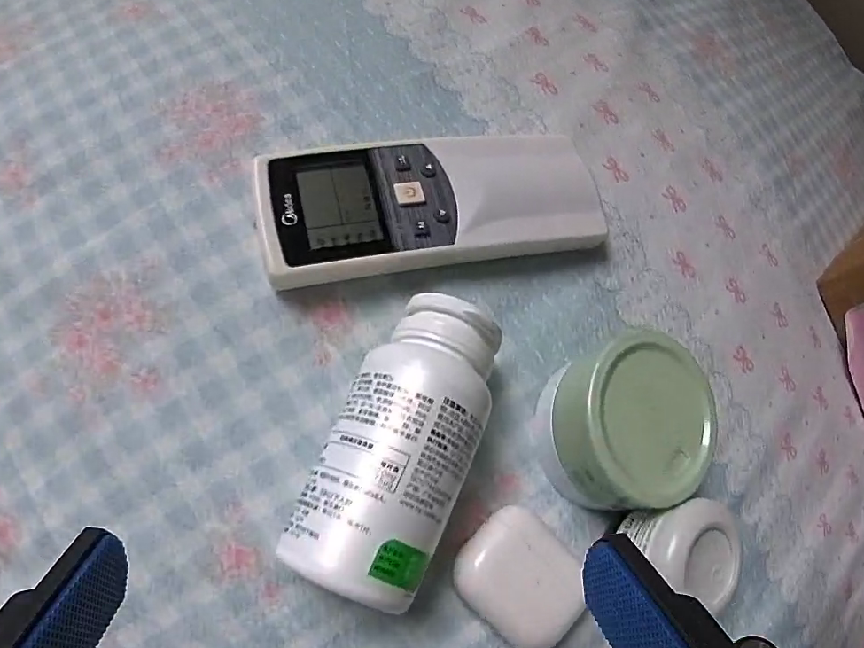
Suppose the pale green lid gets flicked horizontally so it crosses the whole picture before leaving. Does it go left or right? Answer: left
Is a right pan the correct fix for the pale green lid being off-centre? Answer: yes
